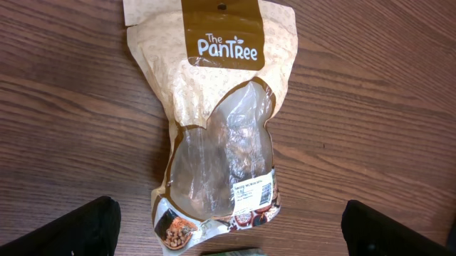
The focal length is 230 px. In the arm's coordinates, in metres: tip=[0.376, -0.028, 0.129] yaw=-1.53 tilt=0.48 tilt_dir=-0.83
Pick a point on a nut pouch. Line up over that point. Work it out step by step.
Nut pouch: pixel (221, 121)
Where the gripper would land: (182, 153)
Error right in the image ~ 0.033 m
Error up in the image ~ 0.024 m
Image right, in the arm's axes = (cos(yaw), sin(yaw)) = (cos(-1.53), sin(-1.53)) = (0.041, -0.999)
Image up, in the arm's axes = (-sin(yaw), cos(yaw)) = (0.999, 0.041)
Move = error right * image right + error up * image up = 0.033 * (0.041, -0.999) + 0.024 * (0.999, 0.041) = (0.025, -0.032) m
New position = tip + move = (0.376, -0.028) + (0.025, -0.032) = (0.401, -0.060) m
Length of the move = sqrt(0.025**2 + (-0.032)**2) = 0.041 m
Already lined up (within 0.02 m)? 0.041 >= 0.02, so no
